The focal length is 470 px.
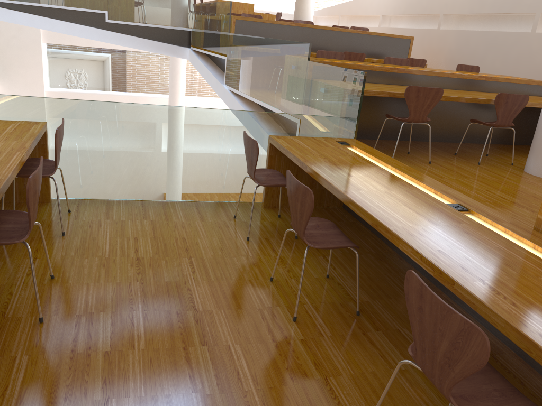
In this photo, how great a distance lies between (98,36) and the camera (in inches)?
352

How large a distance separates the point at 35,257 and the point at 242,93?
441 cm

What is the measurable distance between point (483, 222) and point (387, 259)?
0.93 m

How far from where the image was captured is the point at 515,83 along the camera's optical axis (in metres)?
5.58

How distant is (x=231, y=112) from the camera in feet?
12.1

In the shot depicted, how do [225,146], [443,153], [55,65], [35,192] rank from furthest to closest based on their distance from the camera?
[55,65]
[443,153]
[225,146]
[35,192]

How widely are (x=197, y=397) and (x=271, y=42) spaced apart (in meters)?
4.63

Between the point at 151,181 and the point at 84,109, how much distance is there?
0.72m

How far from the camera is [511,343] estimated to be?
234 centimetres

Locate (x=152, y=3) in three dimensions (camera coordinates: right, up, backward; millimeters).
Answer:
(-2264, 3824, -8984)

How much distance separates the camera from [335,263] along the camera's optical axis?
306 centimetres

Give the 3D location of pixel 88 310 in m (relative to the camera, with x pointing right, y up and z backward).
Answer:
(-0.90, -0.52, -2.30)

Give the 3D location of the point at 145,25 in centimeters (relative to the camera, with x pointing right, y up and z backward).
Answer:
(-243, 344, -908)

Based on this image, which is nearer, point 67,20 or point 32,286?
point 32,286

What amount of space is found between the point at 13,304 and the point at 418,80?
4.49m

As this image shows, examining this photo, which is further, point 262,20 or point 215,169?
point 262,20

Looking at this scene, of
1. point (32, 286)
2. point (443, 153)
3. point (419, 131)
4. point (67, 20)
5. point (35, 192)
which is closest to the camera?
point (35, 192)

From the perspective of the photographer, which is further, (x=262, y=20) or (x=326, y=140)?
(x=262, y=20)

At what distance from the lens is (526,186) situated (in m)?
3.95

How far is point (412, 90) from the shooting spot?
4068 millimetres

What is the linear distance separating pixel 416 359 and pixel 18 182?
307 cm

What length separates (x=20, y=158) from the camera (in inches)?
98.1

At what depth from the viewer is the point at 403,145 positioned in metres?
5.10
